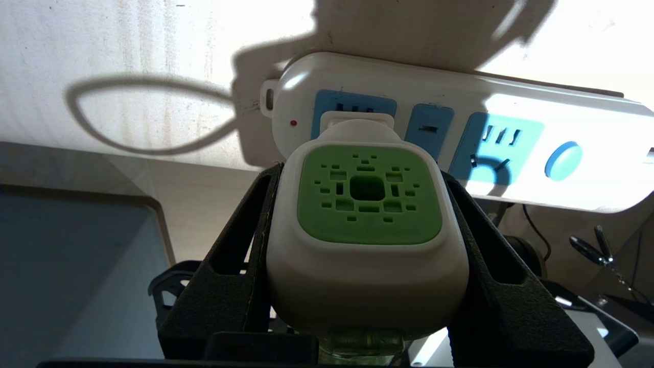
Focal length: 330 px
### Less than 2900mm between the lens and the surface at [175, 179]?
yes

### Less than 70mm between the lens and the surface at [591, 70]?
no

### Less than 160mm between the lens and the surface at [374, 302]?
yes

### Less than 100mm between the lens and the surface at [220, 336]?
yes

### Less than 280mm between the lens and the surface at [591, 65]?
yes

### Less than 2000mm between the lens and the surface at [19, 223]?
yes

